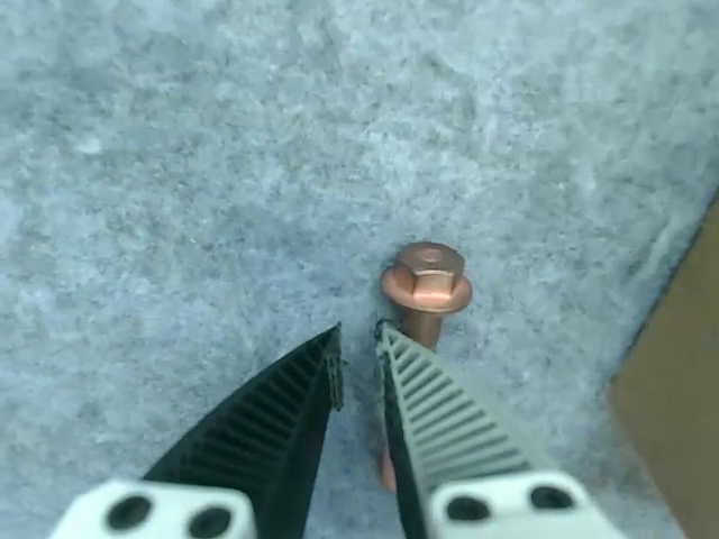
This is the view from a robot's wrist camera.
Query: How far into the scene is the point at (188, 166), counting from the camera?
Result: about 113 millimetres
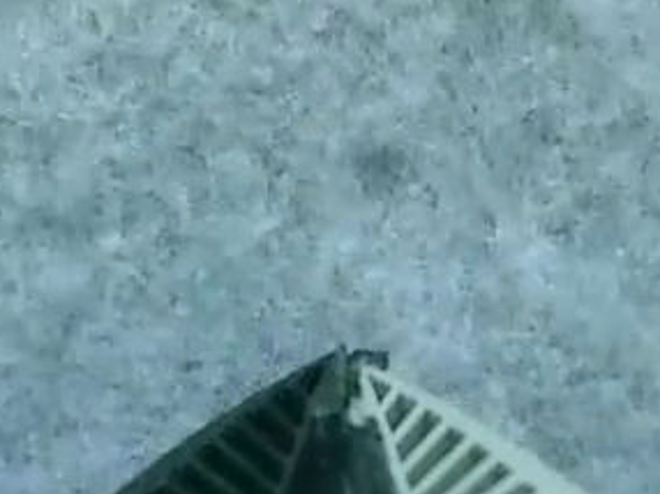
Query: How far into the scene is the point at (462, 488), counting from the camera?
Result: about 105 millimetres
